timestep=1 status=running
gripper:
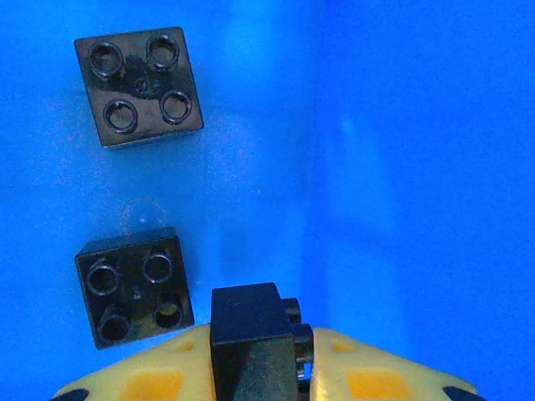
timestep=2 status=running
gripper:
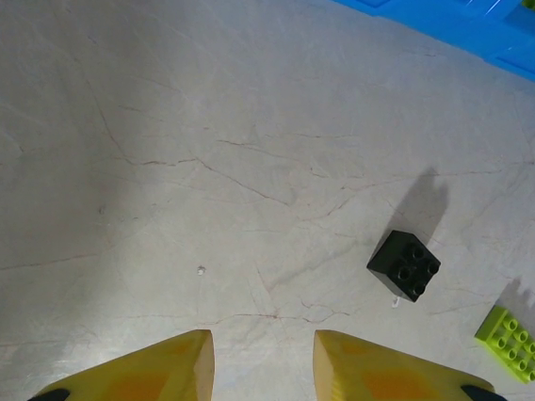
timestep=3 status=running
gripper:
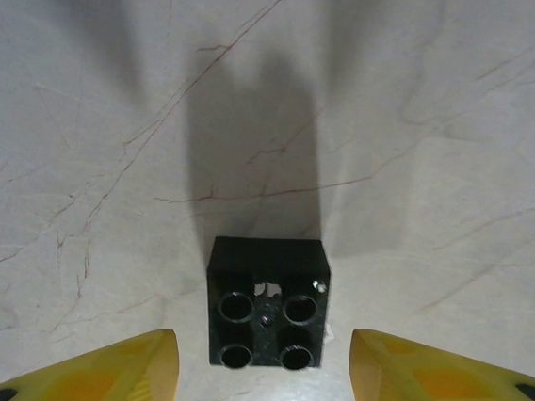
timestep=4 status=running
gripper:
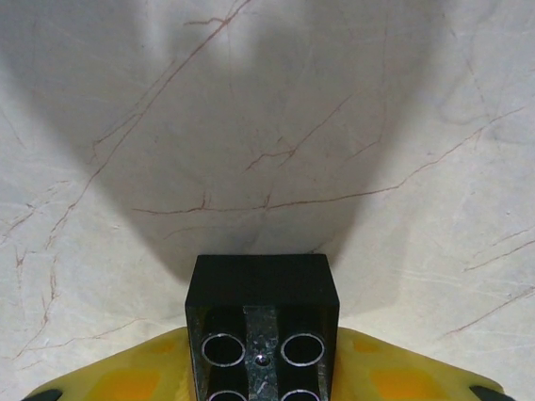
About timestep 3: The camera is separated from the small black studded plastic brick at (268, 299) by 9.5 centimeters.
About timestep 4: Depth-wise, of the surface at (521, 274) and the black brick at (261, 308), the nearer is the black brick at (261, 308).
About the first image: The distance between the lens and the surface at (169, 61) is 10.8 centimeters.
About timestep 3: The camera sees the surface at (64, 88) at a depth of 9.5 centimeters.
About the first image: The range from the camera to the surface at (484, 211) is 7.4 centimeters.
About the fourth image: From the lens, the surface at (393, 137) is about 8.1 centimeters away.
